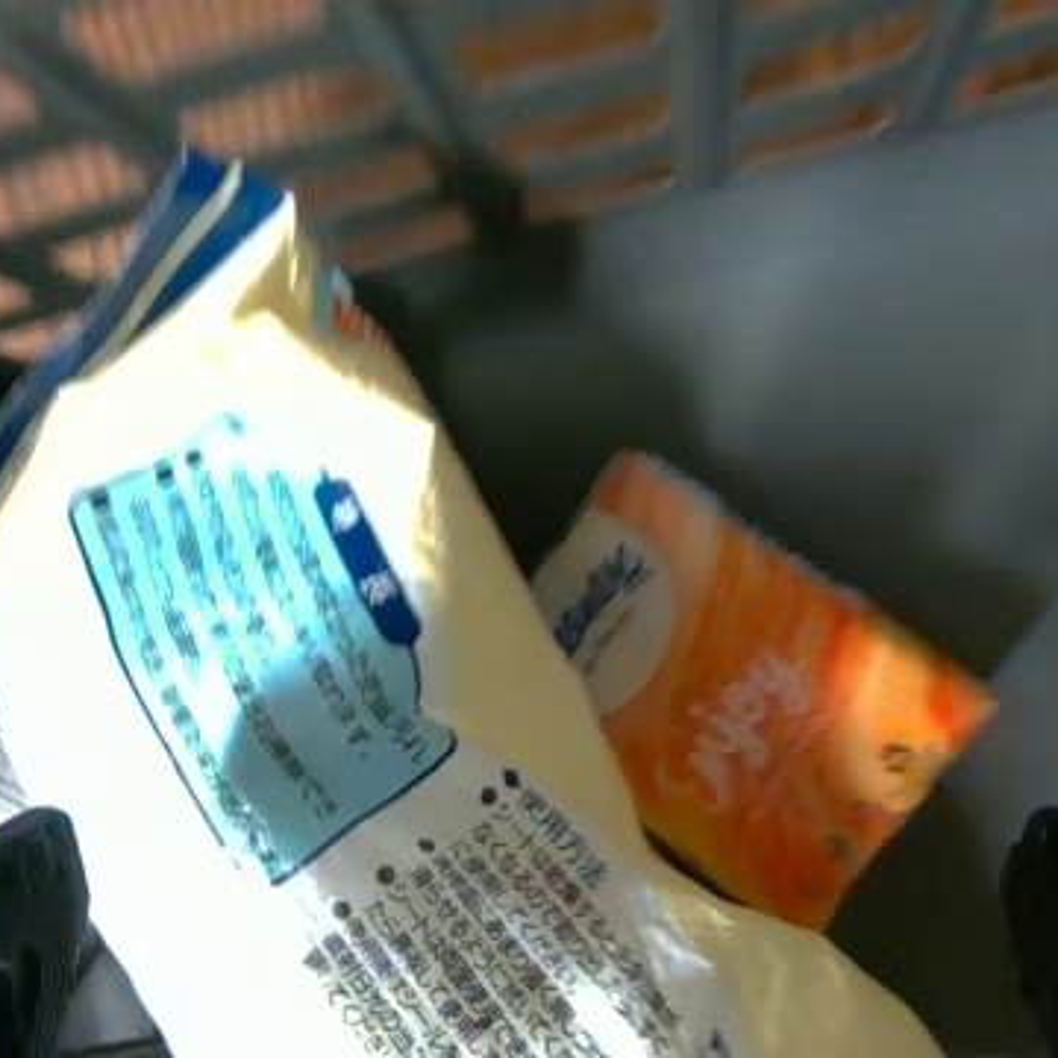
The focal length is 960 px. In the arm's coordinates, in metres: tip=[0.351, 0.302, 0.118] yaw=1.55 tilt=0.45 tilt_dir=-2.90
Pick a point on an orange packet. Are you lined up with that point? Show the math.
Orange packet: at (786, 715)
Where the gripper would land: (549, 805)
Error right in the image ≈ 0.034 m
Error up in the image ≈ 0.004 m
Image right, in the arm's axes = (cos(yaw), sin(yaw)) = (cos(1.55), sin(1.55)) = (0.021, 1.000)
Image up, in the arm's axes = (-sin(yaw), cos(yaw)) = (-1.000, 0.021)
Move = error right × image right + error up × image up = 0.034 × (0.021, 1.000) + 0.004 × (-1.000, 0.021) = (-0.003, 0.034) m
Goal = tip + move = (0.351, 0.302) + (-0.003, 0.034) = (0.348, 0.336) m
Distance to move = √((-0.003)² + 0.034²) = 0.034 m
Lined up (within 0.02 m)? 0.034 ≥ 0.02, so no
